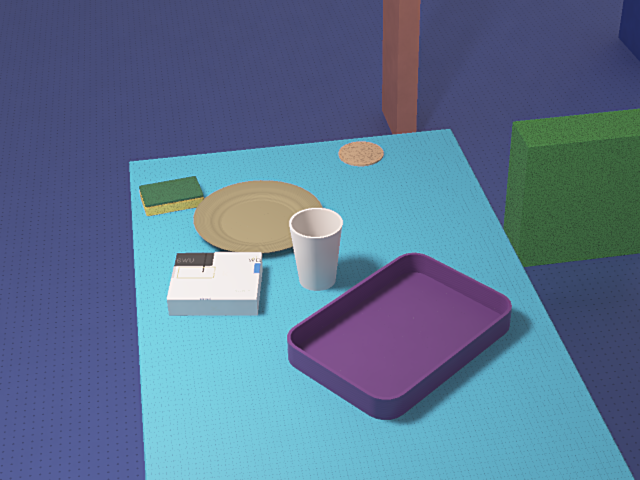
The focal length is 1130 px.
**Camera distance of the sponge seen at (171,195)?**
2.02 m

**what is distance of the spot at pixel (289,421) to the camera**
1.58 m

**Looking at this photo, would you say the spot at pixel (356,370) is nearer to the camera than the coaster seen at (361,153)?**
yep

**Tell me by how much the spot at pixel (505,127) is farther from the camera than the plate seen at (252,215).**
1.85 m

**Depth reading at the cup seen at (316,250)?**
1.77 m

**i need the depth for the spot at pixel (394,35)**
3.60 m

**What's the camera depth reading for the spot at pixel (547,464)?**
1.51 m

**Is it more than 1 m from the camera to the spot at pixel (189,230)?**
yep

